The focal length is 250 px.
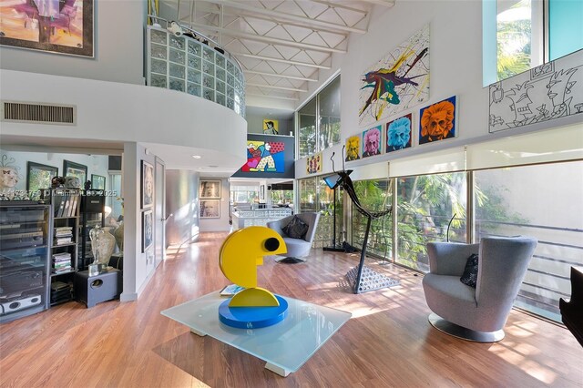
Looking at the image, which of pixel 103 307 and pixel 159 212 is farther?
pixel 159 212

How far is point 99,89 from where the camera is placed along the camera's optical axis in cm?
326

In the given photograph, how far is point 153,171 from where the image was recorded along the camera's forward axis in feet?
14.7

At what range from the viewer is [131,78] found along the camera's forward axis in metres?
3.48

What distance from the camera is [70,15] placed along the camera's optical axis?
3.34m

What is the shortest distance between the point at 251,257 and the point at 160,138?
2.38 meters

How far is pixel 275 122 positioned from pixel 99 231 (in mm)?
8920

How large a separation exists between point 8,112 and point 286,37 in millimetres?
6064

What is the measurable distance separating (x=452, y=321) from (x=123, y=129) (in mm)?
4445

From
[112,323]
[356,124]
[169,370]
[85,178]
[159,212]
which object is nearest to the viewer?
[169,370]

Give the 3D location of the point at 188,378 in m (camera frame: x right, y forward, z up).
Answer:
(-0.80, 1.97, -1.43)

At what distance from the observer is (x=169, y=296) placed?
11.9ft

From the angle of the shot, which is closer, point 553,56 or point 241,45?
point 553,56

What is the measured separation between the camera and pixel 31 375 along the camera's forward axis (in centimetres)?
203

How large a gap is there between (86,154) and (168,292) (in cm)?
242

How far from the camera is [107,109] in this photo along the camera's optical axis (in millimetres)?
3295

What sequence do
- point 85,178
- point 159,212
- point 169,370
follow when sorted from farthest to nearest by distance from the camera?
point 159,212, point 85,178, point 169,370

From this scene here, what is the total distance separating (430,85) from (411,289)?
328 cm

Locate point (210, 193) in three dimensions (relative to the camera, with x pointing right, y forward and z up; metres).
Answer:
(-3.20, 10.11, 0.02)

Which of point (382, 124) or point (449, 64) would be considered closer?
point (449, 64)

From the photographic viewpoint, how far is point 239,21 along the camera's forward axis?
6.61 meters

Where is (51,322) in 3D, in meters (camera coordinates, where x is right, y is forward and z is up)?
(-2.73, 2.89, -1.47)

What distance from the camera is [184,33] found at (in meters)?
3.85
